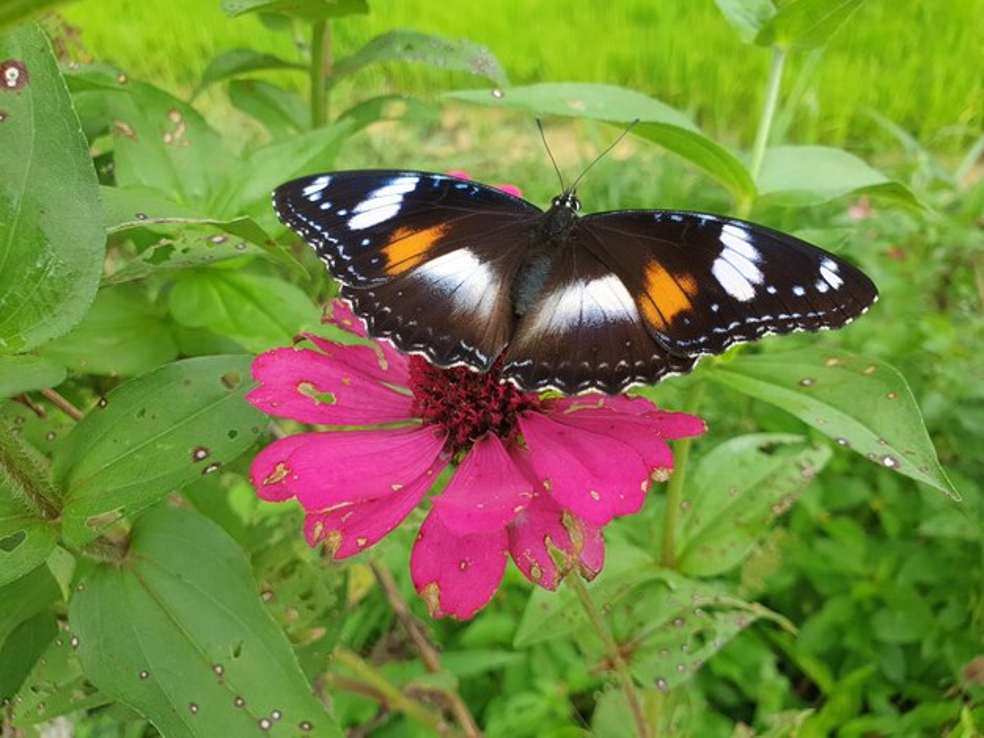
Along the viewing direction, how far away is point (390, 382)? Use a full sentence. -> From where the picture was taken, point (390, 382) is about 205 millimetres away.
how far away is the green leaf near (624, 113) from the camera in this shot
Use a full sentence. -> The distance from the camera to the green leaf near (624, 113) is 193 millimetres.
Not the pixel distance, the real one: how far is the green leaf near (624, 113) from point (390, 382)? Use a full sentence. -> The 3D distance between the green leaf near (624, 113) and point (390, 382) comes to 51 millimetres.
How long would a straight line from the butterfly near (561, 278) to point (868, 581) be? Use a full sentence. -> The actual distance between the butterfly near (561, 278) and point (868, 581) is close to 111 millimetres.
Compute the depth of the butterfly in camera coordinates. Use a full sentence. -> In this image, the depth of the butterfly is roughly 197 millimetres.
